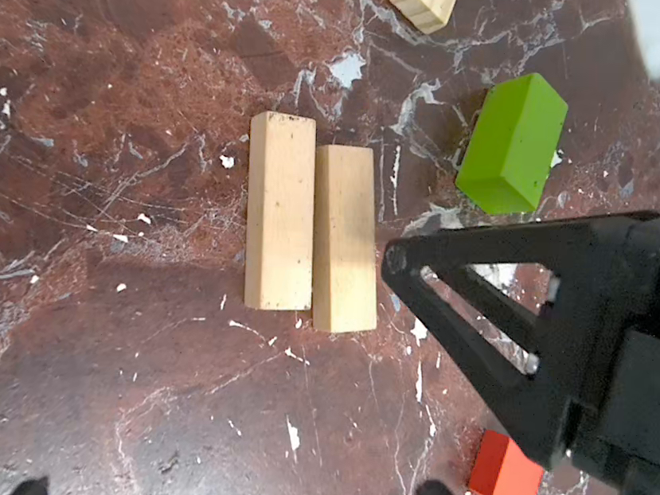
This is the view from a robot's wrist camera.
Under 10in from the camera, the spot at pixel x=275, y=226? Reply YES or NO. YES
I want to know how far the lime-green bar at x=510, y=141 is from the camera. Maybe 11.1in.
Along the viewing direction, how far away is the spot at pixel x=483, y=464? I'd say 11.8in.
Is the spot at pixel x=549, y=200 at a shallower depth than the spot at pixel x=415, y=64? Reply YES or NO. NO
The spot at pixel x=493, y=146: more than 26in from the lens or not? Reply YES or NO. NO
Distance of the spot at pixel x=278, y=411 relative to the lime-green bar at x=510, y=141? Just about 6.6in.
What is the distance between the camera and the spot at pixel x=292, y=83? 9.4in.
